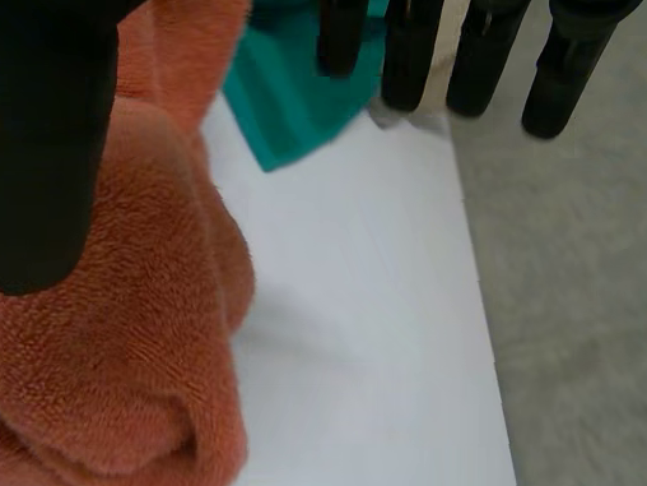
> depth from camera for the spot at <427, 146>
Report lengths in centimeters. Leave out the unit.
70.1
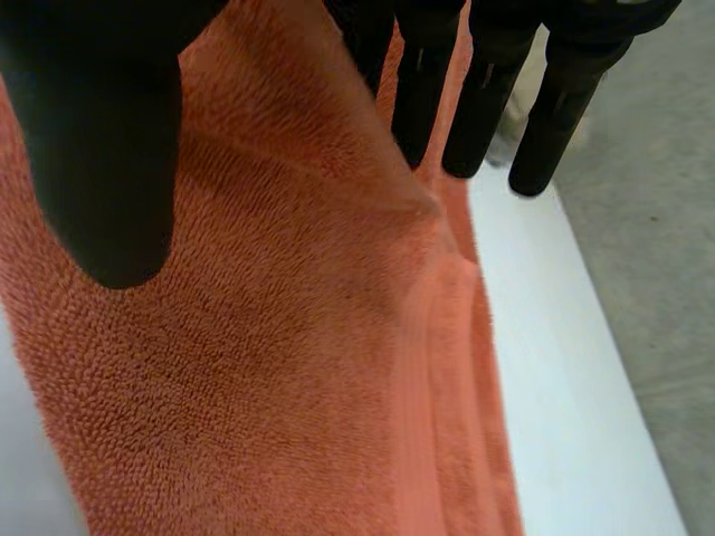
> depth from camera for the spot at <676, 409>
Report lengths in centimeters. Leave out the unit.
48.0
